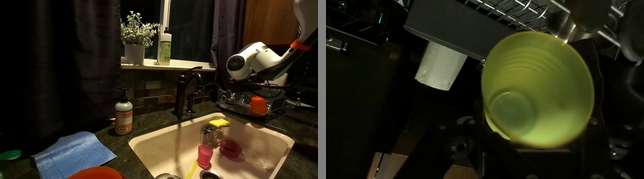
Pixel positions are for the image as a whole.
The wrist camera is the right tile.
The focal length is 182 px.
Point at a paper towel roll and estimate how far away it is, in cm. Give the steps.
Location: (440, 67)
Edge pixels: (421, 59), (457, 75)
Span in pixels = √((457 − 421)² + (75 − 59)²) = 39 px
Physical span ≈ 13.1 cm
Distance from the camera = focal length × physical span ÷ span in pixels = 182 × 13.1 ÷ 39 = 61.1 cm
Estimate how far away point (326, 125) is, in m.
1.250
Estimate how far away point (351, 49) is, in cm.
120.5
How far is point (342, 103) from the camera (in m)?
1.272
